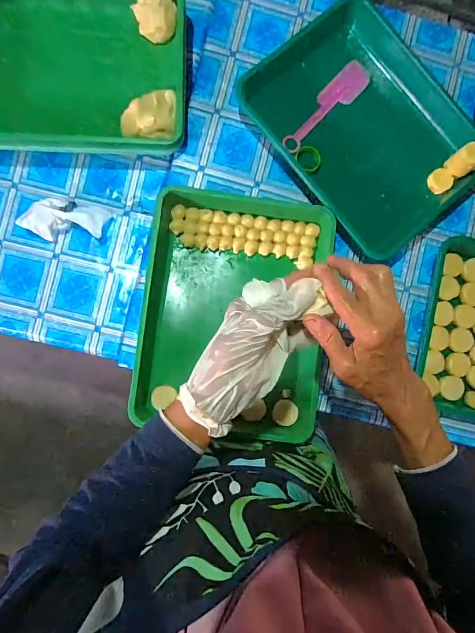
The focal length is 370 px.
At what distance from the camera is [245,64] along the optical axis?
0.62 metres

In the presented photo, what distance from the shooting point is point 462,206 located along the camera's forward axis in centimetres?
63.3

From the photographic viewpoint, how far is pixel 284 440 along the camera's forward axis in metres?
0.54

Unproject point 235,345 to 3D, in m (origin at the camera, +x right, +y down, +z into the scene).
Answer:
(-0.001, 0.027, 0.334)

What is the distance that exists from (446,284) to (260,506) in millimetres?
481

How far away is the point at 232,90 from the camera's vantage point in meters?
0.62

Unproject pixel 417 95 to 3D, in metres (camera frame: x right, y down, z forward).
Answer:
(0.307, -0.376, 0.632)

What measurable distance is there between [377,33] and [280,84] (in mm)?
176

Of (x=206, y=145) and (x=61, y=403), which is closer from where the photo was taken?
(x=206, y=145)

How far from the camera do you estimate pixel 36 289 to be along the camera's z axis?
617 mm

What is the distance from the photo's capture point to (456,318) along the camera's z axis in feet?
1.95

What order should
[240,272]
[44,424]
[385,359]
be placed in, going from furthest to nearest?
[44,424] > [240,272] > [385,359]

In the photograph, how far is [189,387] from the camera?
1.125ft

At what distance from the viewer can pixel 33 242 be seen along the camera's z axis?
0.62 meters

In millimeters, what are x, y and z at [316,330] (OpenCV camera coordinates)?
(78, 14, 360)

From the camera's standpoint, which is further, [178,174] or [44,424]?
[44,424]

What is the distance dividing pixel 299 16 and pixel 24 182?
0.55m

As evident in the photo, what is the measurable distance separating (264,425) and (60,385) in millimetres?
1042

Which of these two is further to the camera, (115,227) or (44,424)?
(44,424)

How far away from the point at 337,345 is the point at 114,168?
1.661 ft

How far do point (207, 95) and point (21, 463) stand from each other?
1305mm

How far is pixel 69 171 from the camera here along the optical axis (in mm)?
640

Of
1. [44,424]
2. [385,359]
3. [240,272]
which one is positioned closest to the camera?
[385,359]
